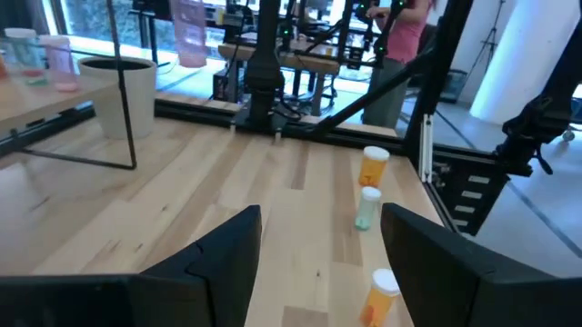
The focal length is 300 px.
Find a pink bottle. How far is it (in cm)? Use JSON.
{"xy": [55, 42], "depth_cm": 33.6}
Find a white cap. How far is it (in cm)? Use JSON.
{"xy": [383, 276], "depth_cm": 27.8}
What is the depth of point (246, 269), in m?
0.09
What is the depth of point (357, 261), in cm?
37.7
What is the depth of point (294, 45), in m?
2.10
